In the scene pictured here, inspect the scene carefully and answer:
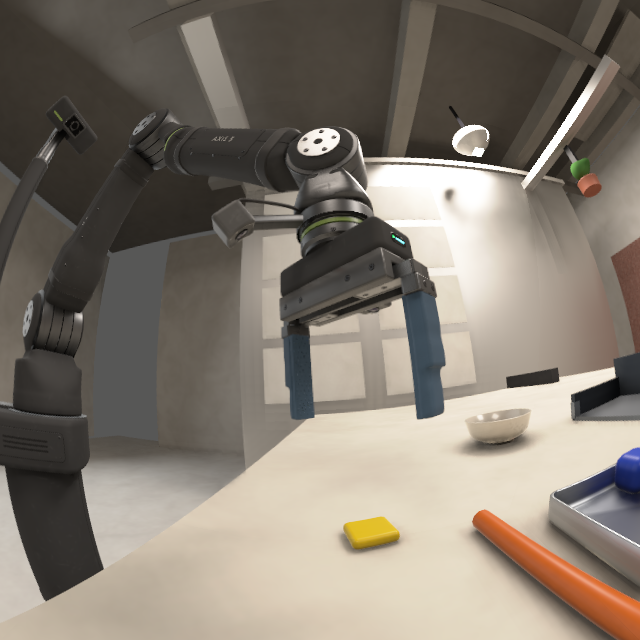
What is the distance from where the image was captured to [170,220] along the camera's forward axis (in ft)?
16.300

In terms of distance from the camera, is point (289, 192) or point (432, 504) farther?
point (289, 192)

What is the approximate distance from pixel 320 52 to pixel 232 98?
64.93 inches

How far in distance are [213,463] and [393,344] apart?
2861mm

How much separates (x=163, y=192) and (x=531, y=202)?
18.677 feet

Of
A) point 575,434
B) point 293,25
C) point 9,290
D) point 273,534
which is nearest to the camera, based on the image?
point 273,534

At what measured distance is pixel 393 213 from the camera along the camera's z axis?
8.145ft

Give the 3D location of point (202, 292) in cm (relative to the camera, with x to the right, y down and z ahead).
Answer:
(-211.9, -49.6, 473.4)

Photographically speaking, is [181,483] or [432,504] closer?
[432,504]

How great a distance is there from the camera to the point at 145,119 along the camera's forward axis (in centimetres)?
35.8

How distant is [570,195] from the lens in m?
3.590

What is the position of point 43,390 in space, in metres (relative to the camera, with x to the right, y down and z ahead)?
(-0.458, 0.117, 0.291)

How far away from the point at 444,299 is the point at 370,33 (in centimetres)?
304.7

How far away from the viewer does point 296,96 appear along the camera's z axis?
2775 millimetres

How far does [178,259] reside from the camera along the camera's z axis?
4.962 metres

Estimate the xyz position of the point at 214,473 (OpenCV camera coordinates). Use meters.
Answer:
(-1.221, 1.777, 2.749)

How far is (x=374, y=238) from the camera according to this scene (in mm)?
171

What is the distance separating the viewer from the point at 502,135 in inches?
123.93

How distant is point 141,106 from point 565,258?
219.93 inches

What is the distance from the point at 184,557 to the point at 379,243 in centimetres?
25.3

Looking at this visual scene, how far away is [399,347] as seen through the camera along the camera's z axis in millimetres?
2151

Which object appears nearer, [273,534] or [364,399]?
[273,534]

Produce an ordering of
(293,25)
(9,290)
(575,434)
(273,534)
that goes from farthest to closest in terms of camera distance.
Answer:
(9,290), (293,25), (575,434), (273,534)
